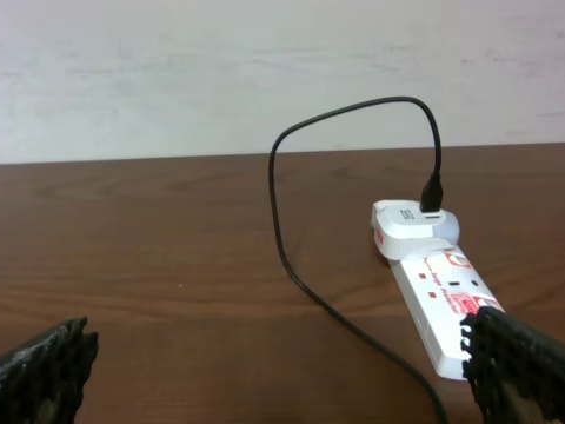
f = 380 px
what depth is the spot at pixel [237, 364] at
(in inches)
about 11.0in
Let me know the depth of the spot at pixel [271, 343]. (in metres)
about 0.295m
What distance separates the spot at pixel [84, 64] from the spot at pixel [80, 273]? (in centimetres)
about 33.0cm
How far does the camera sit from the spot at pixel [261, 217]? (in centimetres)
about 44.9cm
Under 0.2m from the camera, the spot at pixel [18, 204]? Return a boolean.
false
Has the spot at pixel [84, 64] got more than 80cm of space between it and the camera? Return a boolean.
false
